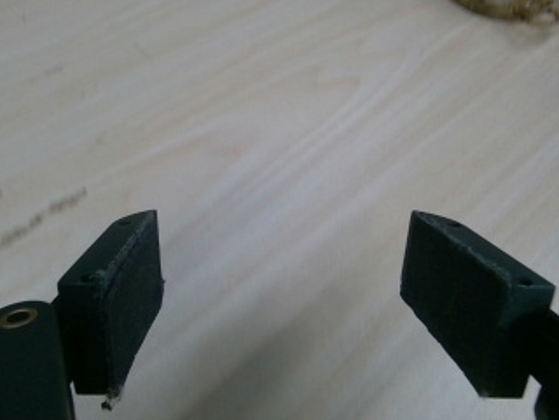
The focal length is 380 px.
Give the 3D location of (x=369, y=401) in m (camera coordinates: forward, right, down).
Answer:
(0.134, 0.031, 0.066)

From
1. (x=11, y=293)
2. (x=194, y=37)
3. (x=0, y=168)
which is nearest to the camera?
(x=11, y=293)

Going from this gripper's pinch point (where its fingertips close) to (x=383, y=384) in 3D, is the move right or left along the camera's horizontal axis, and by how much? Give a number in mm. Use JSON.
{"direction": "right", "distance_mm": 36}

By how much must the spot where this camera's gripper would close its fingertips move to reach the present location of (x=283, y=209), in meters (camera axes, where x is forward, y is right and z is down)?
(0.053, 0.001, -0.008)

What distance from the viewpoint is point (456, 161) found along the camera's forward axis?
0.189 metres

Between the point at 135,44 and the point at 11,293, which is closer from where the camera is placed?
the point at 11,293

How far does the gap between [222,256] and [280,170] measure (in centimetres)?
5.0

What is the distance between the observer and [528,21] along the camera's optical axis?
0.247 m

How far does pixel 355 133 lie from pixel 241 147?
5.7 cm

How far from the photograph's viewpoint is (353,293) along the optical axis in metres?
0.152

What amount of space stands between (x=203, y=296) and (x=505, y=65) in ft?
0.702

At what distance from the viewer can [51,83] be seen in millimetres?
191

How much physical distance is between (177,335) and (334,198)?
8.8 cm

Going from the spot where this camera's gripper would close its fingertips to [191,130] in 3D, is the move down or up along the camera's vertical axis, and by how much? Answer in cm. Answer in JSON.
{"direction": "up", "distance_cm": 4.7}

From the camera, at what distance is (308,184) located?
17.5 centimetres

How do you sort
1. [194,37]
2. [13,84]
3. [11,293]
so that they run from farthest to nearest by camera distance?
[194,37] > [13,84] > [11,293]

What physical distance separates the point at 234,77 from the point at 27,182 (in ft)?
0.377

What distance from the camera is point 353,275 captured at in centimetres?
15.6

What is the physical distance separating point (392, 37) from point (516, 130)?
0.286ft

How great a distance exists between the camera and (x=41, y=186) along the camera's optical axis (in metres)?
0.161

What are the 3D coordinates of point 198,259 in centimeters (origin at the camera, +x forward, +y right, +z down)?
(15.2, -3.3, 2.0)

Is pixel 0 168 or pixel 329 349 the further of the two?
pixel 0 168

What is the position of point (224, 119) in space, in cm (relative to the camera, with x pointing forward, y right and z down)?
(18.9, -2.8, -4.5)

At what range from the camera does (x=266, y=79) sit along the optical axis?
0.674ft

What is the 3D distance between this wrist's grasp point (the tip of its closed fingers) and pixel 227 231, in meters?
0.051

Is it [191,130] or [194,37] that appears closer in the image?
[191,130]

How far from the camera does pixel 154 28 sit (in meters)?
0.218
